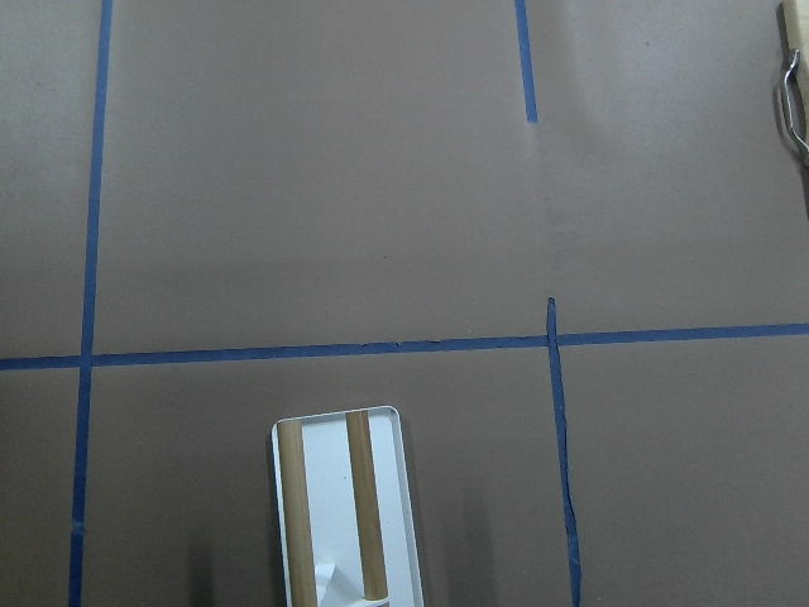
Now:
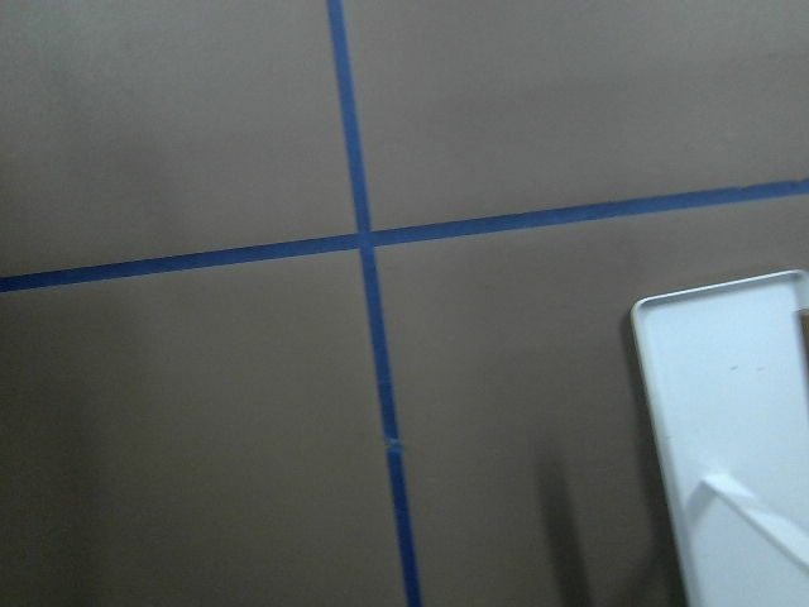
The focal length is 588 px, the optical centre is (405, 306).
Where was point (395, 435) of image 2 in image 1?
[80, 519]
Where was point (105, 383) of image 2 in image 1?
out of view
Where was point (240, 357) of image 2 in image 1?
out of view
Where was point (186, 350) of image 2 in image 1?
out of view
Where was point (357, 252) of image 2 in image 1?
[77, 370]
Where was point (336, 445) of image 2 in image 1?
[32, 525]
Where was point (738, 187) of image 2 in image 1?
[358, 345]
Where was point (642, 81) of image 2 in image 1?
[298, 267]
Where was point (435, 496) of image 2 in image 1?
[105, 573]
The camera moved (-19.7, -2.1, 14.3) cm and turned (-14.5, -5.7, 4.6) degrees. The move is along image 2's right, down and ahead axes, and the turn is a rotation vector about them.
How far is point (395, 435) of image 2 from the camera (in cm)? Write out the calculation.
Same point in image 1: (80, 519)
Lens distortion: small
Without the rotation = (80, 519) rotated by (14.5, 5.7, -4.6) degrees = (179, 376)
Shift in x = 179 - 395 = -216 px
Pixels from centre = 179 - 405 = -226 px
Depth = (focal length × move right - pixels from centre × move ahead) / shift = (588 × (-19.7) - (-226) × 14.3) / (-216) = (-11583.6 - (-3231.8)) / (-216) = -8351.8 / (-216) = 38.7 cm
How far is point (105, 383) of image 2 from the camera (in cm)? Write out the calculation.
Same point in image 1: out of view, so can't triangulate
Depth ≈ 40.0 cm
